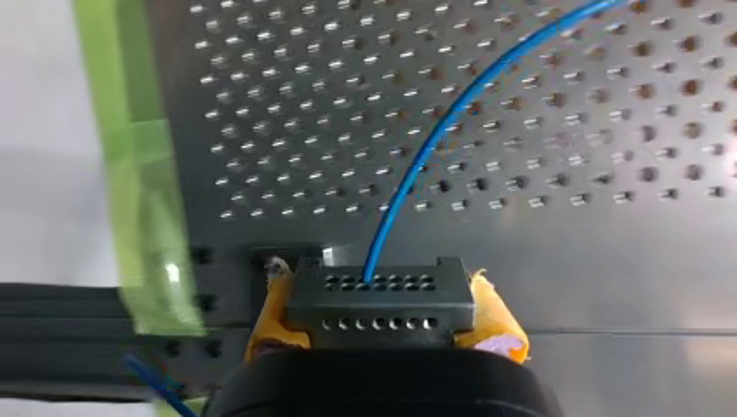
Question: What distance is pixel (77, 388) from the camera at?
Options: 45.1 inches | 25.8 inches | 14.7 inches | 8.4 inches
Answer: 14.7 inches

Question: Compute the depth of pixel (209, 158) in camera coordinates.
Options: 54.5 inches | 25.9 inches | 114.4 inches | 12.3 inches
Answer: 12.3 inches

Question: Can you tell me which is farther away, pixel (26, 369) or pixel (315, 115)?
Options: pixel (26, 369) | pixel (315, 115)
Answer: pixel (26, 369)

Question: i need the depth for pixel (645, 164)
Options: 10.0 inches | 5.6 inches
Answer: 10.0 inches

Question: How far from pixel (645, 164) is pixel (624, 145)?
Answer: 0.5 inches

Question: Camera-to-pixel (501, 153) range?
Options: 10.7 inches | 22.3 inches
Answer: 10.7 inches

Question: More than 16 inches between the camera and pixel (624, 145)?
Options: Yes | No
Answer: No

